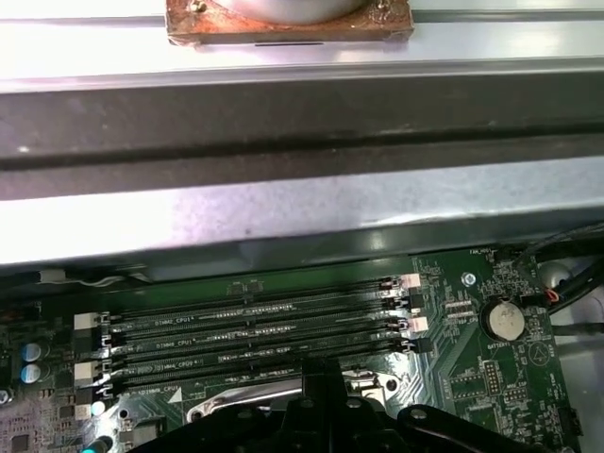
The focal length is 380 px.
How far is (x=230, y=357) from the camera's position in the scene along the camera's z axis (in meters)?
0.178

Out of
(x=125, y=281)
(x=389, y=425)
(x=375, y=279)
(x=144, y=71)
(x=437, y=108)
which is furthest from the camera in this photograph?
(x=144, y=71)

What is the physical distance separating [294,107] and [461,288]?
0.186m

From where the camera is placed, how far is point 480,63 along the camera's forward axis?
0.827 feet

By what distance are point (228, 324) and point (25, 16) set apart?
0.712ft

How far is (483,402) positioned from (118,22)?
0.299m

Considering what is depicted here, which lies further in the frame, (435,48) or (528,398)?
(435,48)

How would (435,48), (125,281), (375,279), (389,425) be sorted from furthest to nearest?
(435,48)
(375,279)
(125,281)
(389,425)

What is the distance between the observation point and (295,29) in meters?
0.231

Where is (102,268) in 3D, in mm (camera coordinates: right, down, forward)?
(-77, 15, 145)

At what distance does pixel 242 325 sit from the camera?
0.181 meters

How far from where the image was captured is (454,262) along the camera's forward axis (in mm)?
202

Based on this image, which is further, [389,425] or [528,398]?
[528,398]

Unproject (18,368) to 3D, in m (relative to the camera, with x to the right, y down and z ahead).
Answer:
(-0.126, 0.062, 0.166)

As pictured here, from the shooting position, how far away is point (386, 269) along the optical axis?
194mm

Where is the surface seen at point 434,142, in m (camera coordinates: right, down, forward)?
(0.016, -0.011, 0.046)

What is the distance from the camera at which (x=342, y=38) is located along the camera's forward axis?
240 millimetres

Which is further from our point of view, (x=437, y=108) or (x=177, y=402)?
(x=177, y=402)

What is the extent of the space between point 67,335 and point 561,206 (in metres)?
0.194

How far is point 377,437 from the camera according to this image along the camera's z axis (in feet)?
0.305

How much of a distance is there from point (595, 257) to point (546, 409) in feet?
0.329

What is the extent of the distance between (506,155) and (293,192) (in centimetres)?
2.8

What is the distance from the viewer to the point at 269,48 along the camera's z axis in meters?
0.235
